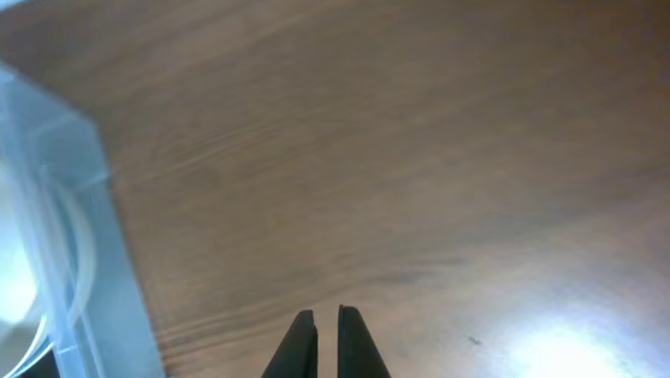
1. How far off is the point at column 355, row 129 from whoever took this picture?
37.6 centimeters
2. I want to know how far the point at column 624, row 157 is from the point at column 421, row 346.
24.9 centimeters
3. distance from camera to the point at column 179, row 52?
39.5 centimeters
